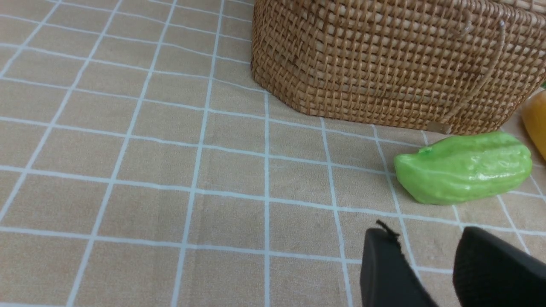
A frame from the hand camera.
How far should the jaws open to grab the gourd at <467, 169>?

49 millimetres

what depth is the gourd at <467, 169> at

266 millimetres

